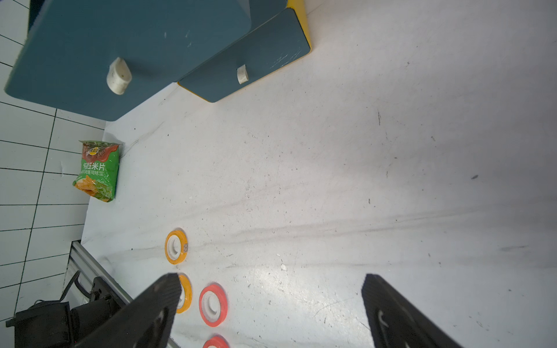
The Euclidean distance from the gripper fingertips to the orange-yellow tape roll at column 177, row 241 is 32.2 cm.
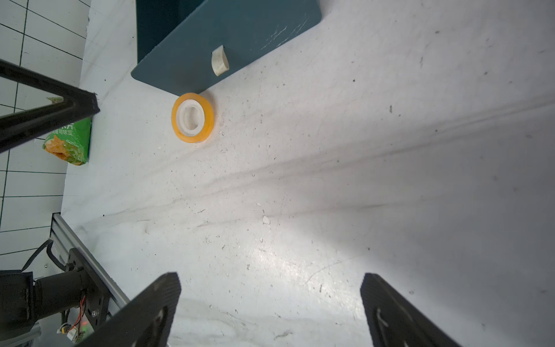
The Euclidean distance from the gripper fingertips to the tape at column 191, row 112 is 21.5 cm.
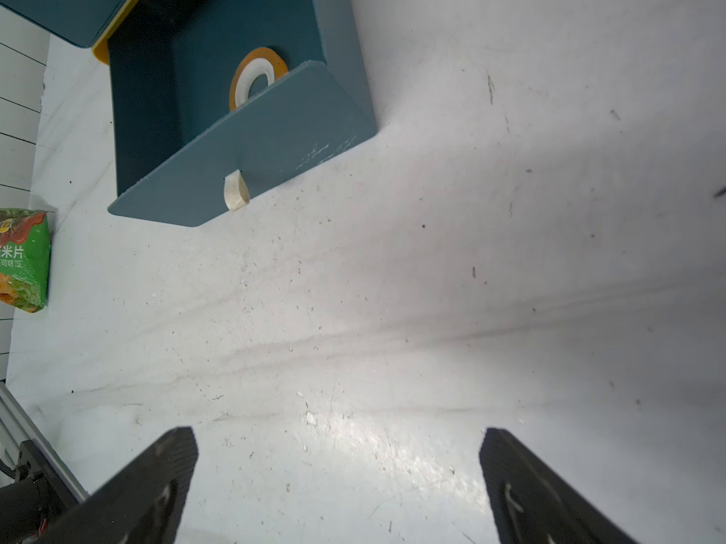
The Euclidean distance from the gripper fingertips to the tape at column 263, row 63 is 23.7 cm.
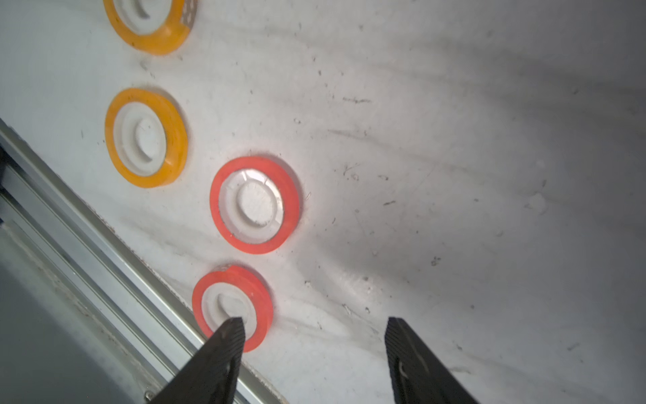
The Euclidean distance from the gripper fingertips to the red tape roll at column 263, row 164 is 7.9 cm.
